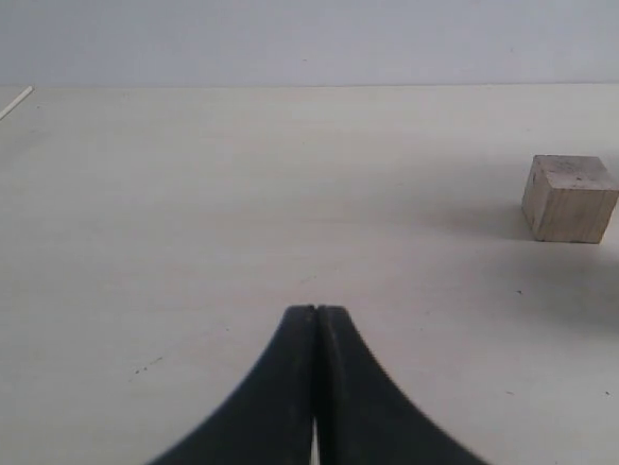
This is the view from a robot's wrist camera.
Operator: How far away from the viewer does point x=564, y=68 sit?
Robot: It's about 63.5 centimeters away.
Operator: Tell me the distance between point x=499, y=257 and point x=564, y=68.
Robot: Best guess: 36.5 centimeters.
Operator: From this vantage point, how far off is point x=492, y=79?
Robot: Around 64.5 centimeters.
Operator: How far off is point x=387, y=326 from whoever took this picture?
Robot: About 34.6 centimeters.
